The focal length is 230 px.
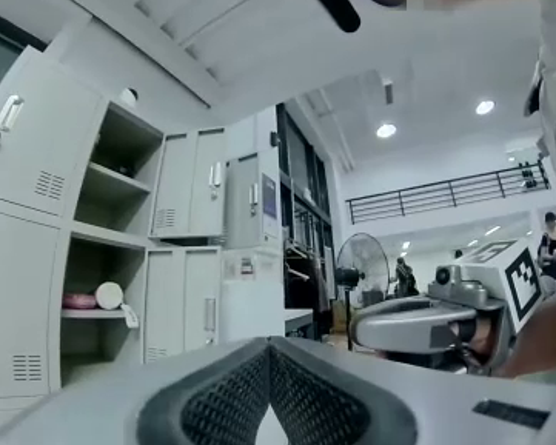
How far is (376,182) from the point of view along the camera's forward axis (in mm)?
6441

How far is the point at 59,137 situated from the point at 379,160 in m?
7.247

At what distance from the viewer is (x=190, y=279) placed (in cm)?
65.9

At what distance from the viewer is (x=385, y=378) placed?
64 millimetres

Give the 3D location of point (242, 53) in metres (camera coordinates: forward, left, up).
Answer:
(1.507, 0.252, 1.277)

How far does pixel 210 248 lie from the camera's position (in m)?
0.676

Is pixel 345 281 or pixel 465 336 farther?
pixel 345 281

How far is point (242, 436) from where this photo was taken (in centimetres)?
7.5

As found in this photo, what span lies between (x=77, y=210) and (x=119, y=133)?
37.4cm

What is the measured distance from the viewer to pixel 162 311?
0.636 meters

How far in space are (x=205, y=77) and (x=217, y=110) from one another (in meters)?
0.279

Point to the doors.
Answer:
(3,281)

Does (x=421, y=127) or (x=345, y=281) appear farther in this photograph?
(x=421, y=127)

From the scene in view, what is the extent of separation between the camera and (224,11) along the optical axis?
3.876ft

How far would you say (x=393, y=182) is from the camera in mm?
6215

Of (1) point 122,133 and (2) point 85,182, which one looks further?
(1) point 122,133

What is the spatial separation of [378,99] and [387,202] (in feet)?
9.507

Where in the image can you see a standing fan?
(361, 264)

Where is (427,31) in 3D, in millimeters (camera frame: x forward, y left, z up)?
(1110, -982, 1226)
